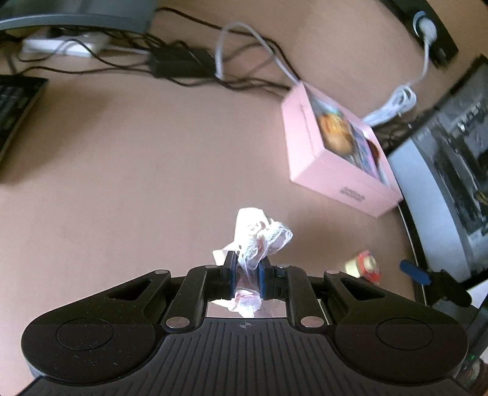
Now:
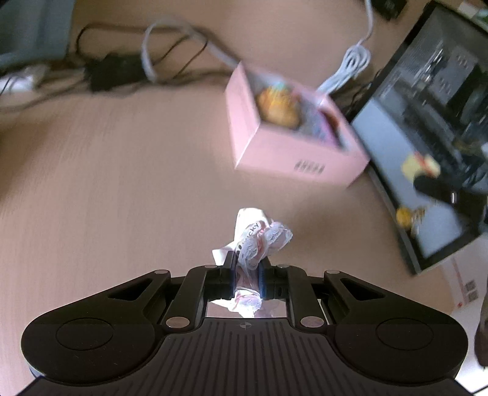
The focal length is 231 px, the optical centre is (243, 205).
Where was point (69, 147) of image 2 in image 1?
[131, 126]
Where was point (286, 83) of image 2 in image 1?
[340, 110]
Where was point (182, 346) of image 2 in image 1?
on the gripper
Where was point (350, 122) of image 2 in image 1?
[387, 157]
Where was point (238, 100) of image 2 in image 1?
[300, 117]
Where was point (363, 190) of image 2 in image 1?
[390, 222]
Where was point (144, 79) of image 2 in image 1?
[208, 76]
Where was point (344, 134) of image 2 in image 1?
[383, 168]
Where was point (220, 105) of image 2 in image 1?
[277, 118]
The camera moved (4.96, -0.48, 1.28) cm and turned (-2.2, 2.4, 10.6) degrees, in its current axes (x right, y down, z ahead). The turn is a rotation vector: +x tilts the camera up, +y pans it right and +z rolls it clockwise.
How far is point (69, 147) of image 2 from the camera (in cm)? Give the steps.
Same point in image 1: (131, 126)
Lens distortion: too large to triangulate
Estimated depth ≈ 20.2 cm
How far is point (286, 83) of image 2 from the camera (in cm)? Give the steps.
Same point in image 1: (340, 110)
Lens distortion: too large to triangulate
Estimated depth ≈ 37.9 cm
